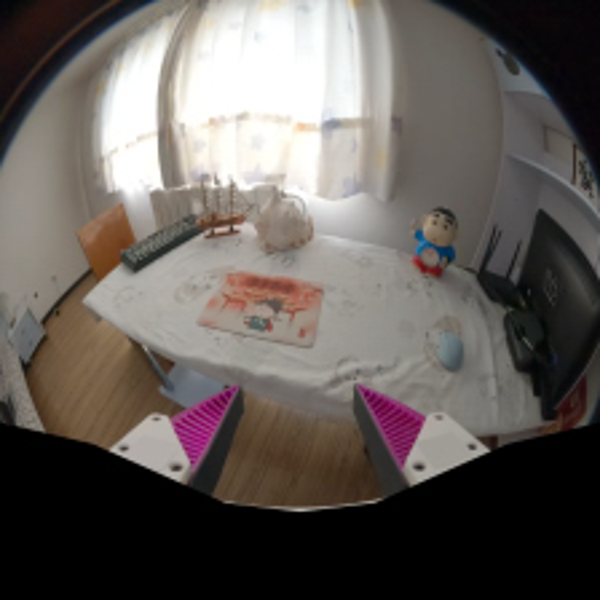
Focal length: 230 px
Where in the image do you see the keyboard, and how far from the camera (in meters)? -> (x=162, y=242), 0.680 meters
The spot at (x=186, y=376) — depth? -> The distance from the camera to the spot at (x=186, y=376) is 1.029 meters.
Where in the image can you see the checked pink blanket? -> This image doesn't seem to have a checked pink blanket in it.
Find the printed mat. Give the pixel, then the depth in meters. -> (x=263, y=312), 0.524 meters
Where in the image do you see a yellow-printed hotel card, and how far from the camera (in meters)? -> This photo doesn't show any yellow-printed hotel card.
